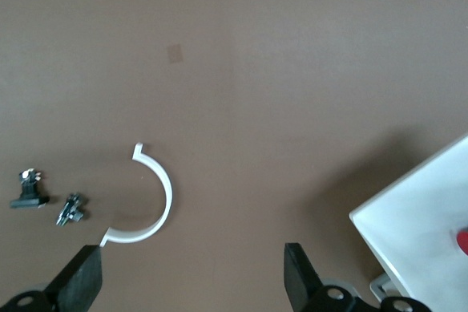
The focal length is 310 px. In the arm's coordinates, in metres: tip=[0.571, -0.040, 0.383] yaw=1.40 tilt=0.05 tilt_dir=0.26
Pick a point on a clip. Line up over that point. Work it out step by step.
Clip: pixel (168, 192)
Spot straight below the gripper: (203, 139)
Offset right in the picture ≈ -0.063 m
Offset up in the picture ≈ -0.092 m
Picture right, in the arm's axes = (cos(yaw), sin(yaw)) = (cos(1.40), sin(1.40)) = (0.170, 0.985)
Picture up, in the arm's axes = (-sin(yaw), cos(yaw)) = (-0.985, 0.170)
Move = offset right * picture right + offset up * picture up = -0.063 * (0.170, 0.985) + (-0.092) * (-0.985, 0.170) = (0.080, -0.078) m
New position = tip + move = (0.571, -0.040) + (0.080, -0.078) = (0.651, -0.118) m
Length of the move = sqrt(0.080^2 + (-0.078)^2) = 0.112 m
Lined up to begin with (within 0.02 m)? 0.112 >= 0.02, so no
